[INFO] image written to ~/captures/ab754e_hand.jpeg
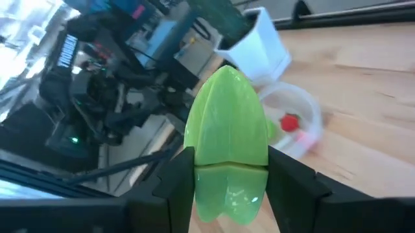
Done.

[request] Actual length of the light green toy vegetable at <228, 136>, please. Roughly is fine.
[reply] 3 inches
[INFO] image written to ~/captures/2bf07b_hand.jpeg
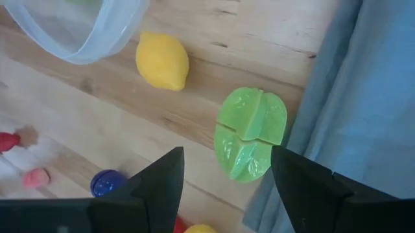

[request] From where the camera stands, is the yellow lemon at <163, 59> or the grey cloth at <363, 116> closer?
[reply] The grey cloth
